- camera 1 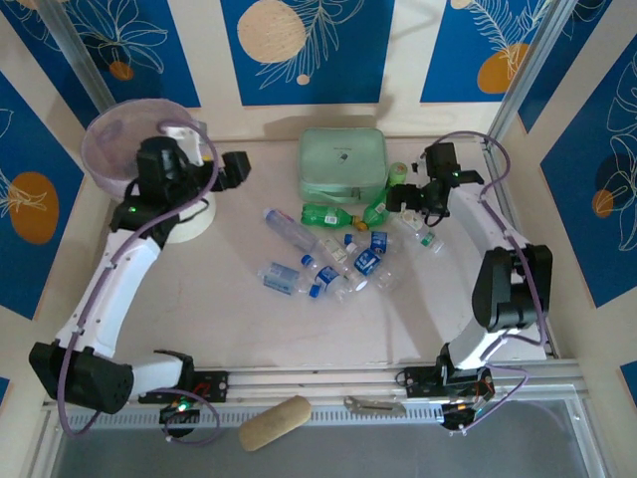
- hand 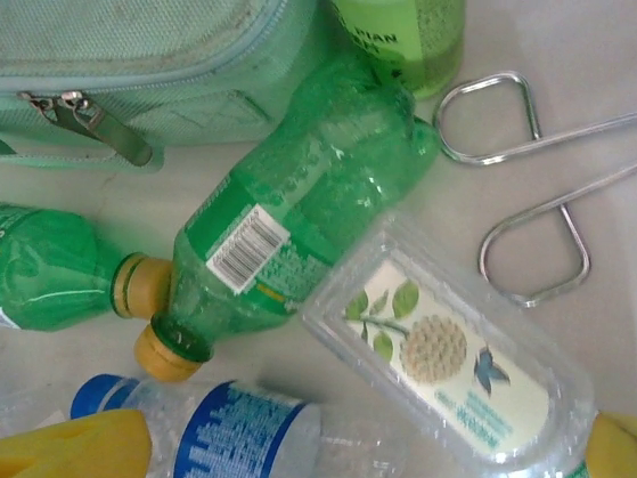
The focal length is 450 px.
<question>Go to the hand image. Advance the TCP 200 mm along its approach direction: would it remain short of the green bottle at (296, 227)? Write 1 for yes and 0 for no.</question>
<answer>0</answer>
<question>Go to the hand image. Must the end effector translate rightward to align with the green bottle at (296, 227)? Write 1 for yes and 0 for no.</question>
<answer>0</answer>
